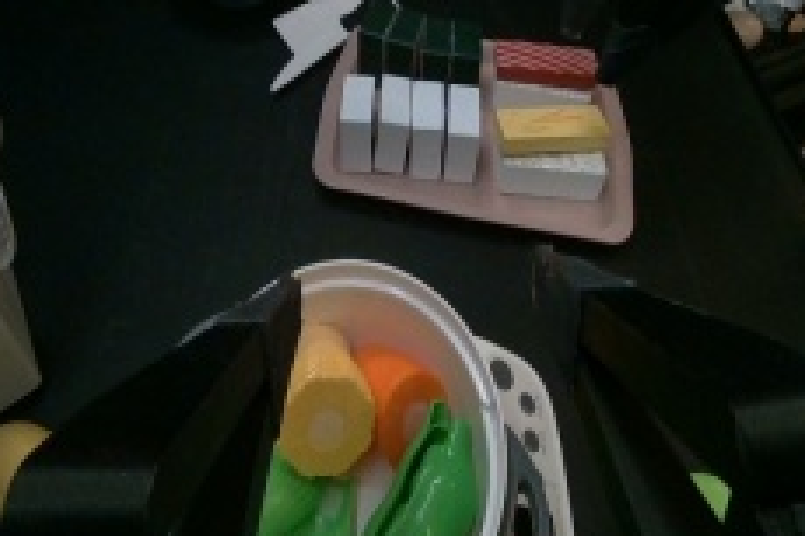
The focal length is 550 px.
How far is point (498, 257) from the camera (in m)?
0.354
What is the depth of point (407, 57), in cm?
41.2
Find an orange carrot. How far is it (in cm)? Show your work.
Pixel: (404, 390)
Opposite edges: (377, 406), (442, 390)
Span in the image = √((442 − 377)² + (406 − 390)²) = 67 px
Real span ≈ 2.9 cm
Distance = focal length × real span ÷ span in the image = 550 × 2.9 ÷ 67 = 23.8 cm
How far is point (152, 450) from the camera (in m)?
0.075
